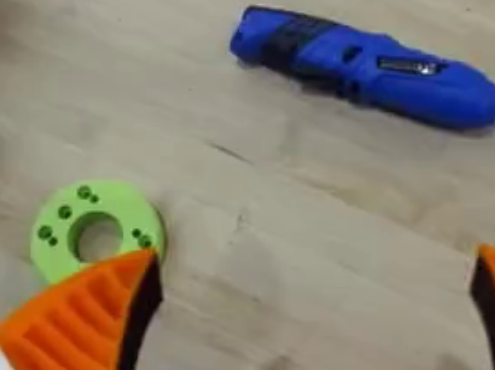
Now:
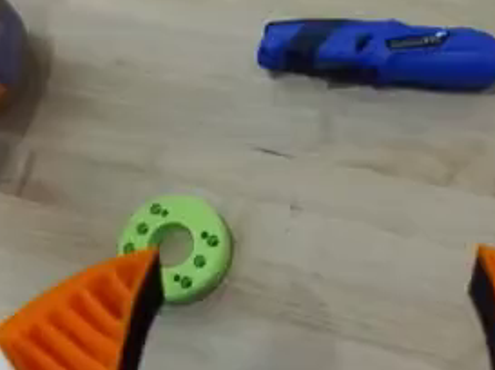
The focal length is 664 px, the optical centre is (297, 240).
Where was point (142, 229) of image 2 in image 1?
[64, 212]
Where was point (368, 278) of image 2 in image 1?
[310, 313]
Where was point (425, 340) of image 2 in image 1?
out of view
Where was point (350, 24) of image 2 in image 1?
[341, 30]
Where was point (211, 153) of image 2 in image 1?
[158, 138]
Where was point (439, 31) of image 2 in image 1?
[434, 60]
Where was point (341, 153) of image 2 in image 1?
[304, 169]
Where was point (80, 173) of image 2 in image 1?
[1, 130]
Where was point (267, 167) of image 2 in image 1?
[219, 168]
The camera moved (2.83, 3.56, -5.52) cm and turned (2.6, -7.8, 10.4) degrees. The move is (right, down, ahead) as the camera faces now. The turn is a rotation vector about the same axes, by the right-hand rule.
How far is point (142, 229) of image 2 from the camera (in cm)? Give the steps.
Same point in image 1: (64, 212)
Lens distortion: small
Corrected for the turn = (64, 212) rotated by (-2.6, 7.8, -10.4) degrees = (162, 275)
Disparity in y = 275 - 229 = 46 px
Pixels from centre = 275 - 240 = 35 px
Depth = (focal length * move down - pixels from centre * move ahead) / disparity = (664 * 3.56 - 35 * (-5.52)) / 46 = (2363.84 - (-193.2)) / 46 = 2557.04 / 46 = 55.6 cm
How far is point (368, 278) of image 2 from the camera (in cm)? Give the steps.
Same point in image 1: (310, 313)
Lens distortion: small
Corrected for the turn = (310, 313) rotated by (-2.6, 7.8, -10.4) degrees = (417, 333)
Disparity in y = 333 - 278 = 55 px
Pixels from centre = 333 - 240 = 93 px
Depth = (focal length * move down - pixels from centre * move ahead) / disparity = (664 * 3.56 - 93 * (-5.52)) / 55 = (2363.84 - (-513.36)) / 55 = 2877.2 / 55 = 52.3 cm
